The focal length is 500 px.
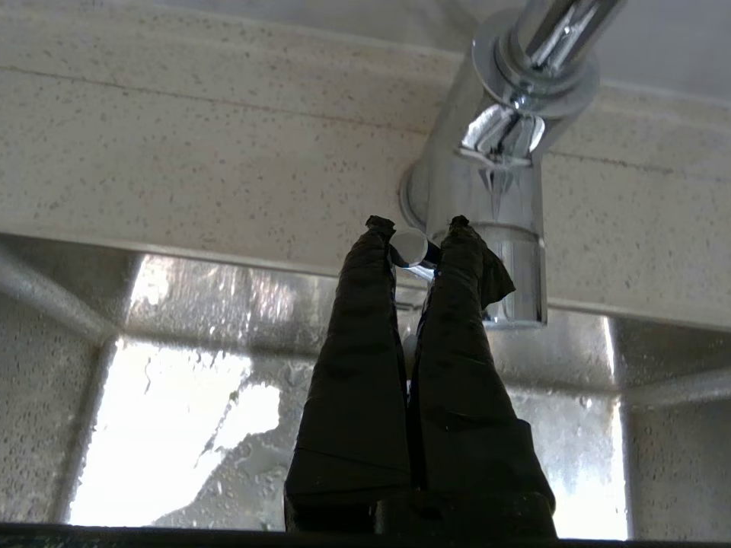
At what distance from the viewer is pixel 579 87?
0.179 m

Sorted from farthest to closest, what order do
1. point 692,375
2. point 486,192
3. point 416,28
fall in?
point 692,375 → point 416,28 → point 486,192

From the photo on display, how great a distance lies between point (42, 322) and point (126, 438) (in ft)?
0.482

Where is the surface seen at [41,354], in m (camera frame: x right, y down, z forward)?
(-0.207, 0.051, 0.313)

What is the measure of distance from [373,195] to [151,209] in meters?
0.117

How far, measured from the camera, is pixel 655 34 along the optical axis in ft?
0.816

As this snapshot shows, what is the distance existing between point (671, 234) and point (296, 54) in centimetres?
23.1

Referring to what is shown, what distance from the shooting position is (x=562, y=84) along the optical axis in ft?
0.575

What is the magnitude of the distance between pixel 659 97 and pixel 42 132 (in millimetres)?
329

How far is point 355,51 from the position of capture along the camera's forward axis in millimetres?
257

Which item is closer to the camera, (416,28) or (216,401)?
(416,28)

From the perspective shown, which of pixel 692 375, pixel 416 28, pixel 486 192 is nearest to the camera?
pixel 486 192

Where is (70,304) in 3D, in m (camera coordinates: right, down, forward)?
(-0.196, 0.020, 0.327)

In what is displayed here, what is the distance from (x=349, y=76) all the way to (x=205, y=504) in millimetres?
351

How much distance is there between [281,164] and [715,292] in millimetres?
251

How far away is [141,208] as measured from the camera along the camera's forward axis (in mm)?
259

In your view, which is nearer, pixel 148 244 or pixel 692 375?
pixel 148 244

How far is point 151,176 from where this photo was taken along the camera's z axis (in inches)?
10.43

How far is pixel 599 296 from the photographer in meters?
0.278

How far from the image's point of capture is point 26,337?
0.297 m

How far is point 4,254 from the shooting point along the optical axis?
262 millimetres

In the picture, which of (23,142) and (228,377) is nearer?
(23,142)

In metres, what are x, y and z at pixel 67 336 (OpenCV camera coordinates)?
(-0.206, 0.044, 0.340)
